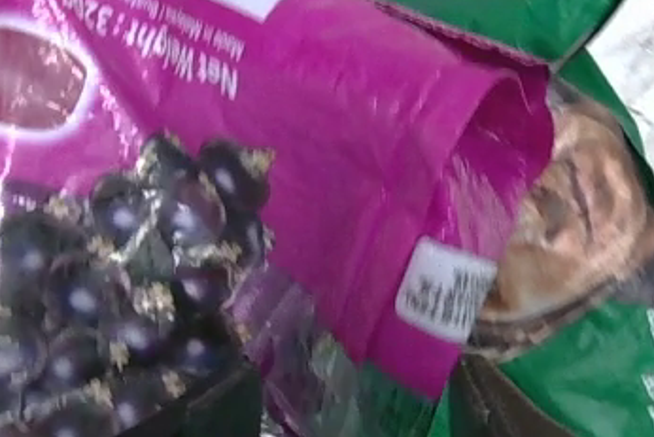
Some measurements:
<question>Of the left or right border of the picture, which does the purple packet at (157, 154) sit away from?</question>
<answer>Right</answer>
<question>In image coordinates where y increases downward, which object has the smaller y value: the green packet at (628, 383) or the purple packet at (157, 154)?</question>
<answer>The purple packet</answer>
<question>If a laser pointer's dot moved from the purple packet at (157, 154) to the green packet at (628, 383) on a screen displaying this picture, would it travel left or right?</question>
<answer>Right</answer>
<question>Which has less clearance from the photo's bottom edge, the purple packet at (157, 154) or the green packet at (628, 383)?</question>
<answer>The green packet</answer>
